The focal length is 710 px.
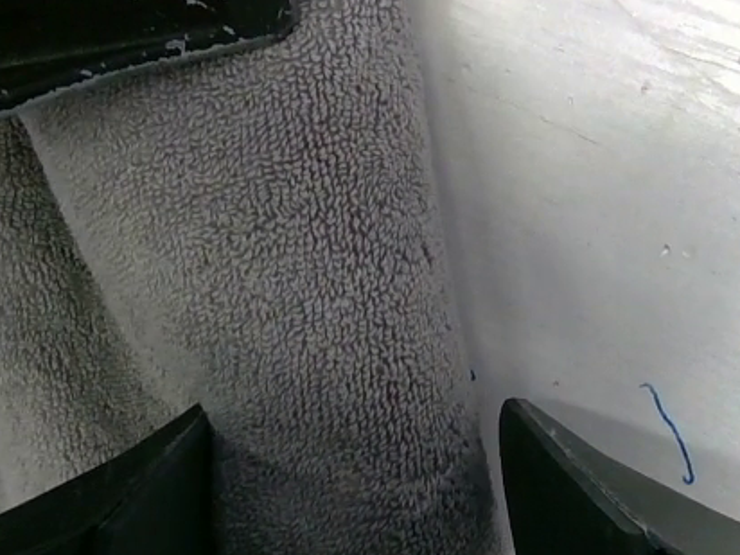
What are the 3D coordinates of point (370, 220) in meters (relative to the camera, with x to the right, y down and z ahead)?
(0.000, -0.010, 0.124)

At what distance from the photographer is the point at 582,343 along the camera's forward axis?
150mm

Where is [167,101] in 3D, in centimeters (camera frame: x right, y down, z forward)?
(-3.4, -3.0, 12.2)

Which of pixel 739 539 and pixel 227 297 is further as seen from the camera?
pixel 227 297

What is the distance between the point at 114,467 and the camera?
0.331ft

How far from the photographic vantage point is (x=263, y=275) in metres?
0.123

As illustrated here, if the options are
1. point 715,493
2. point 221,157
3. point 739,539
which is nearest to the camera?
point 739,539

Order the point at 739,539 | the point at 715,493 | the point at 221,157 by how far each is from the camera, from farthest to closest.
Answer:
the point at 715,493 → the point at 221,157 → the point at 739,539

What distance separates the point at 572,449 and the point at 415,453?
0.028 metres

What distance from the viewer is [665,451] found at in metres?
0.147

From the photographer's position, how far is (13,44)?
0.098 metres

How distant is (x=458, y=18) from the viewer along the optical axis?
14.8 centimetres

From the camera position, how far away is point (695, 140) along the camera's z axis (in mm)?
136

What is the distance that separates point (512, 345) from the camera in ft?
0.511

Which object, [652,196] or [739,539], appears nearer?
[739,539]

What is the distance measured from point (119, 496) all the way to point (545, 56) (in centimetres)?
11.2

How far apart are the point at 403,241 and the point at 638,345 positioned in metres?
0.057

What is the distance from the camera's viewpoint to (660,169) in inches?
5.46

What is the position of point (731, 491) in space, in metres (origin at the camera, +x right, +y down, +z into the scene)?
(0.076, 0.045, 0.144)

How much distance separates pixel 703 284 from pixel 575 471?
0.061m

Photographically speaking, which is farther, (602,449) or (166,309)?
(602,449)

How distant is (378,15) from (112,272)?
0.068 meters

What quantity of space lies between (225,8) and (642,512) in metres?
0.093
